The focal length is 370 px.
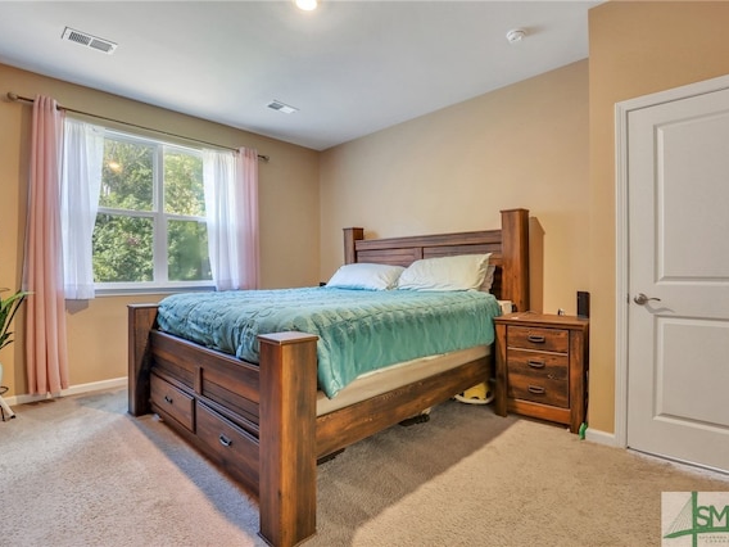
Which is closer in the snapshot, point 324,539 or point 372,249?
point 324,539

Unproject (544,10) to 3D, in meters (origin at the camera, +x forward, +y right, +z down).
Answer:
(2.27, 1.14, -1.65)

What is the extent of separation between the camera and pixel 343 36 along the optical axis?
2559 mm

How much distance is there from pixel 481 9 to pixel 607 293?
191cm

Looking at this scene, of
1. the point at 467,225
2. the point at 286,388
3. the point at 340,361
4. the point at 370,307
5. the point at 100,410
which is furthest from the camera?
the point at 467,225

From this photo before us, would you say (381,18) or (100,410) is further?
(100,410)

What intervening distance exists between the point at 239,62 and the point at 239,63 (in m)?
0.02

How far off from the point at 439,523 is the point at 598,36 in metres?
2.79

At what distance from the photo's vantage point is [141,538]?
147cm

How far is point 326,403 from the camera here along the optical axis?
163 centimetres

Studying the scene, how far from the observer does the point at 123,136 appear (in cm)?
361

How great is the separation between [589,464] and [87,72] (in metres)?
4.51

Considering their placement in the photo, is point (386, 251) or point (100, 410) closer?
point (100, 410)

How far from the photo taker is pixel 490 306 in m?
2.72

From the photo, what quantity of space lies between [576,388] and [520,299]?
34.0 inches

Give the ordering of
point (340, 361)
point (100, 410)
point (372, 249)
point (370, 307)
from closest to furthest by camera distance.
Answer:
point (340, 361)
point (370, 307)
point (100, 410)
point (372, 249)

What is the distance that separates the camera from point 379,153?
4.37 meters

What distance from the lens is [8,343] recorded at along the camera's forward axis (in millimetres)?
2991

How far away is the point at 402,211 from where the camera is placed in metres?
4.14

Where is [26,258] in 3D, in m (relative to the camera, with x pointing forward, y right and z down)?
(3.06, -2.67, -0.12)

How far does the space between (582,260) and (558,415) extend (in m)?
1.19

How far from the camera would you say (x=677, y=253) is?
1.93 m

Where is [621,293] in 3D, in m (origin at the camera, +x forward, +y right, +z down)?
(2.10, 1.52, 0.12)
